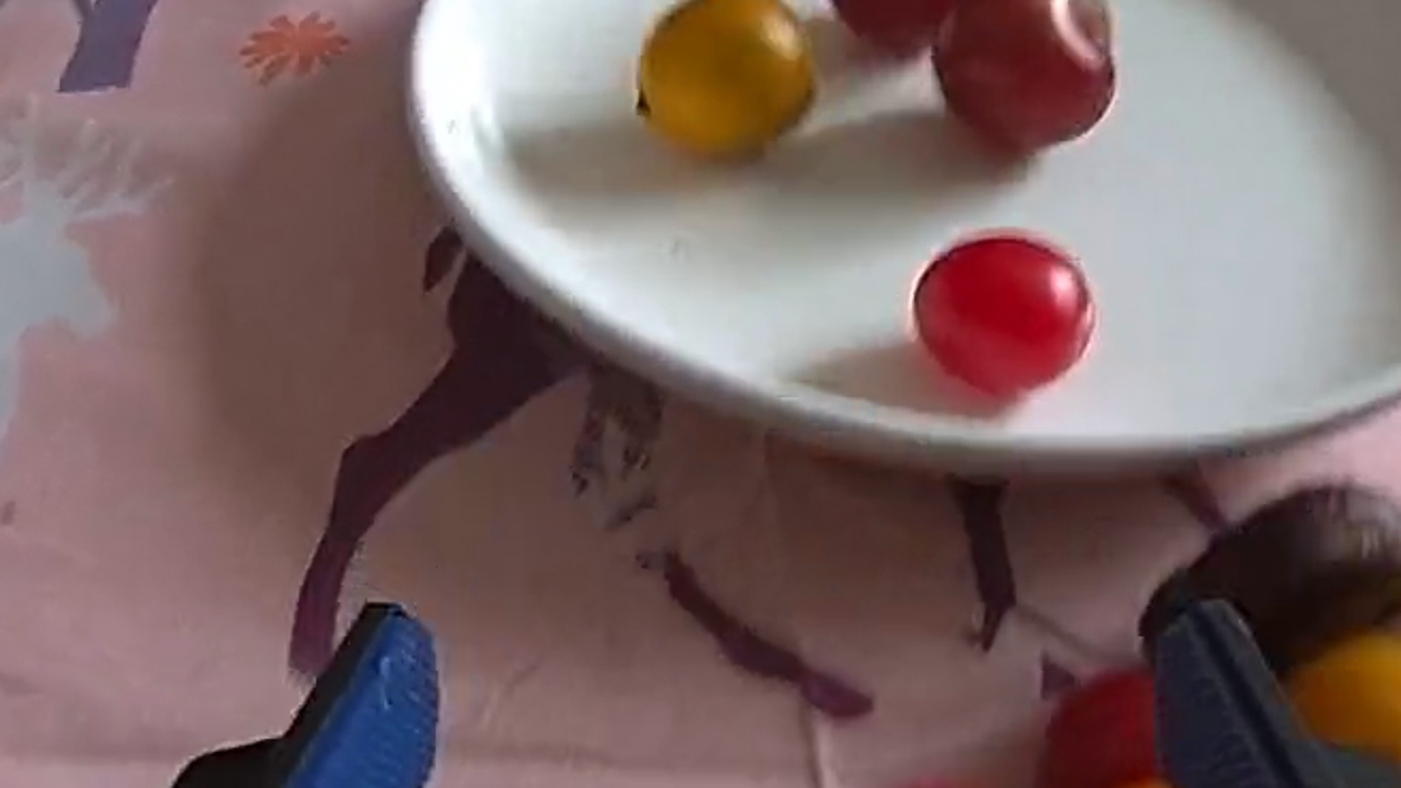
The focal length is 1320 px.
Operator: If a cover slid in from the right edge of the image, would the red cherry tomato near column 1000, row 312 be hidden after or before the yellow fruit near column 722, row 67?
Robot: before
Operator: If the yellow fruit near column 722, row 67 were shoved sideways into the red cherry tomato near column 1000, row 312, which side of the yellow fruit near column 722, row 67 would take the hit, left or right, as the camera sees it?
Robot: right
Operator: A caption banner slides in from one edge of the photo. From which edge, bottom or top, must it come to cover the red cherry tomato near column 1000, row 312 before the yellow fruit near column 722, row 67?
Robot: bottom
Operator: Taking the top-left corner as the origin, which would have the maximum y pixel coordinate, the red cherry tomato near column 1000, row 312 or the yellow fruit near column 722, row 67?
Robot: the red cherry tomato
Operator: Laying a cloth over one half of the frame, right or left, which half leaves the part of the white plate near column 1348, row 3 uncovered?
Robot: left
